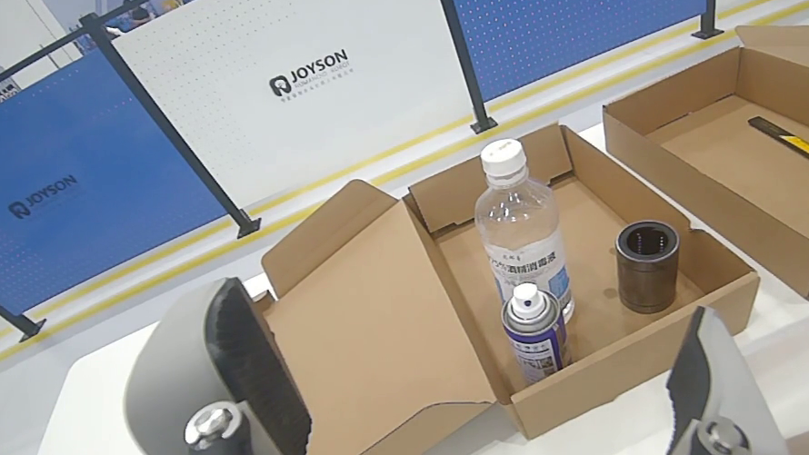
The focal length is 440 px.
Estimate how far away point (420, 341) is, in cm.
37.1
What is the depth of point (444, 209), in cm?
54.3
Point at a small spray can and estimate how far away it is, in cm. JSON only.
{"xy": [534, 321], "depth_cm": 30.3}
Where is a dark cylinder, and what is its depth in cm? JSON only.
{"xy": [647, 247], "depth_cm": 37.7}
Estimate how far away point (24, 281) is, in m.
2.308
